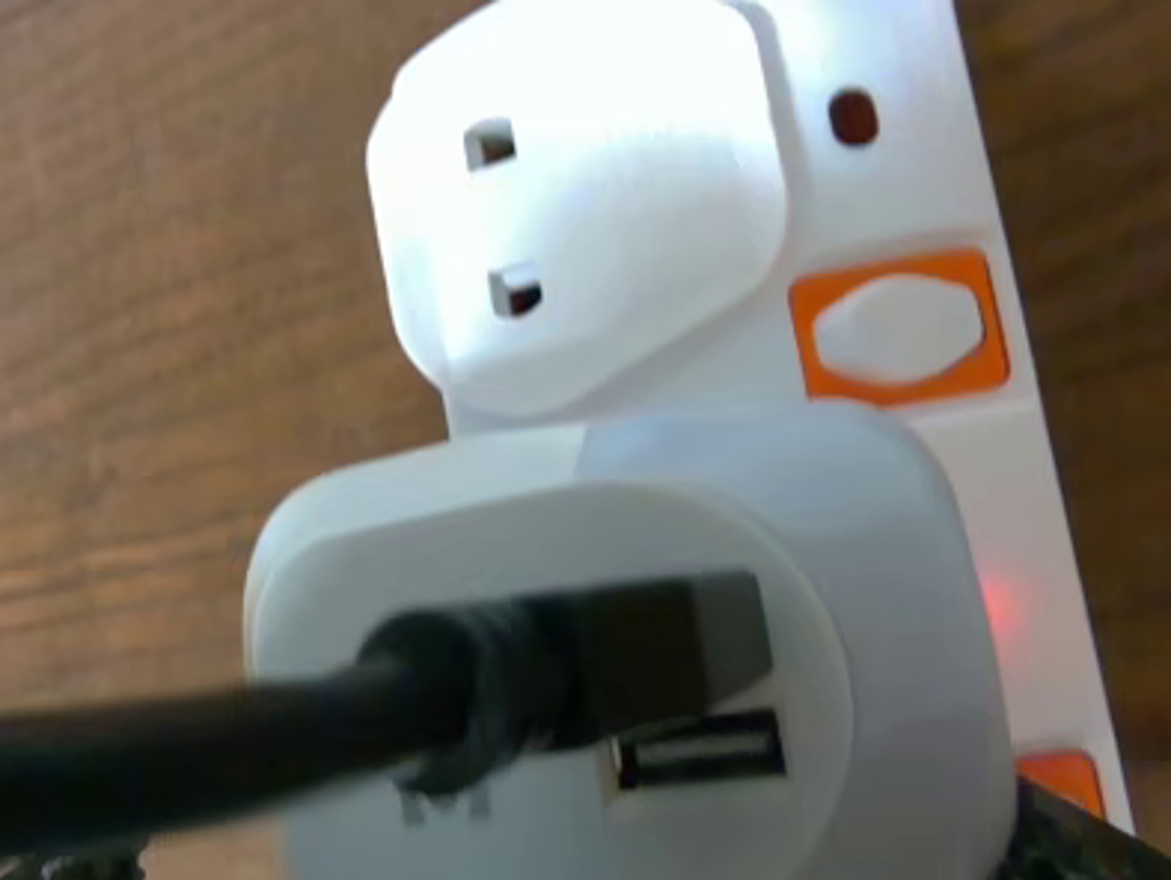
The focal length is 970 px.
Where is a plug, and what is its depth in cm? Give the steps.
Location: (575, 162)
Opposite edges: (377, 236), (779, 155)
Size in pixels = √((779 - 377)² + (236 - 155)²) = 410 px
Real size ≈ 4.6 cm
Distance = focal length · real size / size in pixels = 970 · 4.6 / 410 = 10.9 cm
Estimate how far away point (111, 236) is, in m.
0.17
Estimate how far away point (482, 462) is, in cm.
8.6
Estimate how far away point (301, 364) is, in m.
0.15
